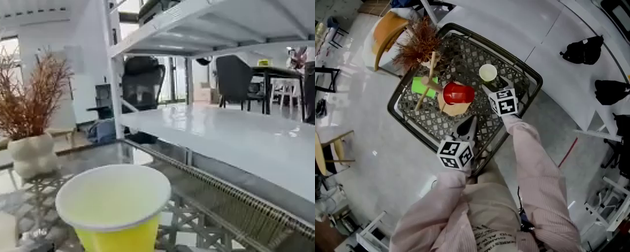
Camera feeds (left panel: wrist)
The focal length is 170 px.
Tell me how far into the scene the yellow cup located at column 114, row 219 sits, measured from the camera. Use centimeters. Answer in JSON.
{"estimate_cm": 7.4}
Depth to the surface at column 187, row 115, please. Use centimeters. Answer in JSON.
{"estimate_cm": 89.8}
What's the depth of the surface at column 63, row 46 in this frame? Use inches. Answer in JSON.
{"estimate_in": 133.7}
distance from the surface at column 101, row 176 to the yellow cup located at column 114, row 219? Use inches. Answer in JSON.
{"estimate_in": 1.8}
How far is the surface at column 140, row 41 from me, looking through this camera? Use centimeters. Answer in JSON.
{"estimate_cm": 69.2}
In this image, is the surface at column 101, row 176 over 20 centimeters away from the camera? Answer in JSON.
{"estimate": false}
